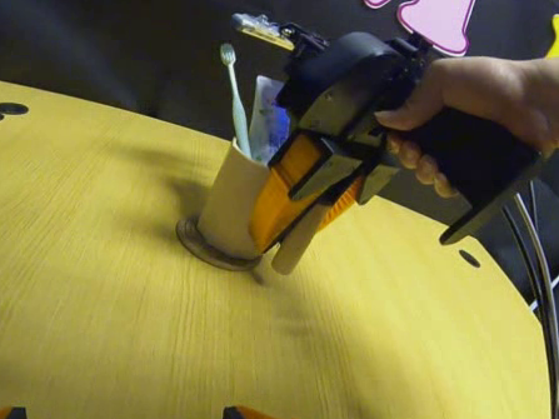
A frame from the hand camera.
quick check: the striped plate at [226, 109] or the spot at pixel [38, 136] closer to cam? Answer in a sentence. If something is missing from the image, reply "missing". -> missing
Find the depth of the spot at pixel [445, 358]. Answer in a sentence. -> In this image, the depth of the spot at pixel [445, 358] is roughly 383 mm.
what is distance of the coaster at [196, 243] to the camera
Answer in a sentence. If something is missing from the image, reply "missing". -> The coaster at [196, 243] is at a depth of 350 mm.
